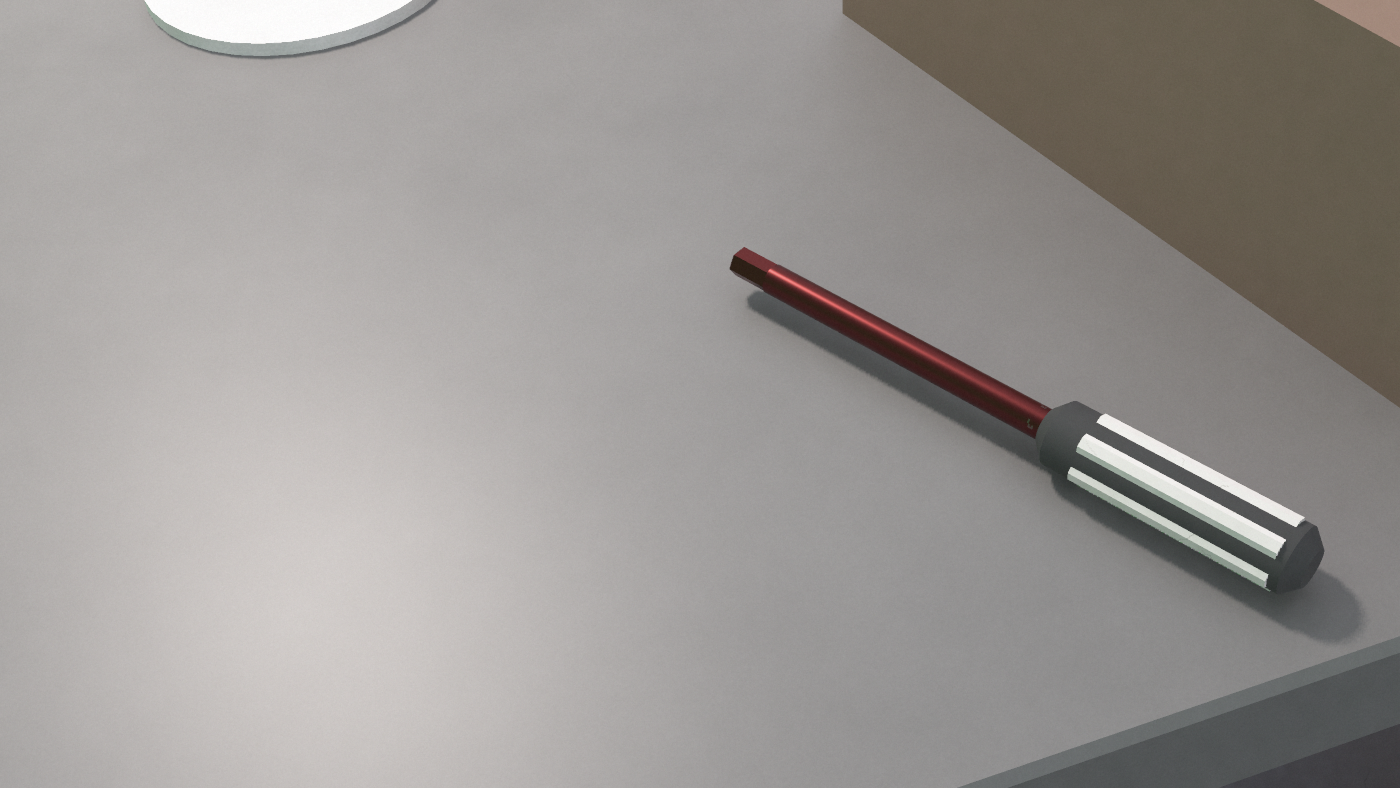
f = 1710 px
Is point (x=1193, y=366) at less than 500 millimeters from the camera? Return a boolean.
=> True
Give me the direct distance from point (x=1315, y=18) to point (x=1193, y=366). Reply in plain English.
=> Roughly 76 millimeters.
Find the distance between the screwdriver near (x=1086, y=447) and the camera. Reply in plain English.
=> 325 millimeters from the camera.
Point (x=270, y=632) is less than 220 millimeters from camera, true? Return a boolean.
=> False
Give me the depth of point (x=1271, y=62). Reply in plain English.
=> Somewhere near 333 millimeters.
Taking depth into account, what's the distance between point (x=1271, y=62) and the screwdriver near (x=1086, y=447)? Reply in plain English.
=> The distance is about 84 millimeters.
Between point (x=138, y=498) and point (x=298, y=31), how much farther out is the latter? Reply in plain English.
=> 112 millimeters.
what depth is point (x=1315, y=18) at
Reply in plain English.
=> Its depth is about 319 millimeters.
